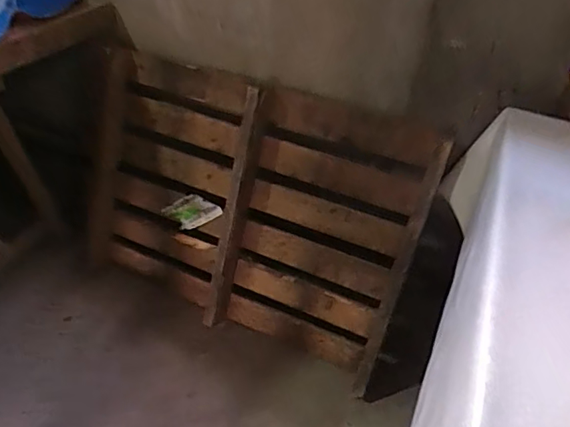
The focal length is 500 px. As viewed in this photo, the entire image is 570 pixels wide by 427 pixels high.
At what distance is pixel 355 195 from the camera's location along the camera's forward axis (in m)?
1.26

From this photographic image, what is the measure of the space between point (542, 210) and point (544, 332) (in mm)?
231

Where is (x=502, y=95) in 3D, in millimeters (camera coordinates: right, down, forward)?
(457, -249, 1067)

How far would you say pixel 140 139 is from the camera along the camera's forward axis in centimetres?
144.9

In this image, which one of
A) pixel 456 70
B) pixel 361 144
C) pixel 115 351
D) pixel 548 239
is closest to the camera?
pixel 548 239

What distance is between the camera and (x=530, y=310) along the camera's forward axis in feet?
2.02

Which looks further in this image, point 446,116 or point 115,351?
point 115,351

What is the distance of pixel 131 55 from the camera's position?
1.38 m

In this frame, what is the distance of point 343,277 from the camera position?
1.34 metres

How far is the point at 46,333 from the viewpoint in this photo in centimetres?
139.4

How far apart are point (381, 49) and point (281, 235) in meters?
0.57

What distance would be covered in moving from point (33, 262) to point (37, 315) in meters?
0.18

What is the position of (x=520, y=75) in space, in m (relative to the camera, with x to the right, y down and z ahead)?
(0.484, -0.284, 1.045)

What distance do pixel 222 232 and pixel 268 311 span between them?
0.27m

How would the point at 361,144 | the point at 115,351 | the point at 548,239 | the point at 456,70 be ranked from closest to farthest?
1. the point at 548,239
2. the point at 456,70
3. the point at 361,144
4. the point at 115,351

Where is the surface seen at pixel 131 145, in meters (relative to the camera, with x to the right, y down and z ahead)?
(-0.462, -0.207, 1.476)

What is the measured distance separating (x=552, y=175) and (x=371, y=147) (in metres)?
0.47

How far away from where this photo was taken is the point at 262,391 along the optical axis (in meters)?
1.35

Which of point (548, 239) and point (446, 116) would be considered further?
point (446, 116)

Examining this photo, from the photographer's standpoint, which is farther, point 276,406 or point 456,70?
point 276,406

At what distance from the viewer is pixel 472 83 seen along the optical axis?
106.9 cm

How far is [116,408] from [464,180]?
1002mm

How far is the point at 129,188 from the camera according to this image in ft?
5.00
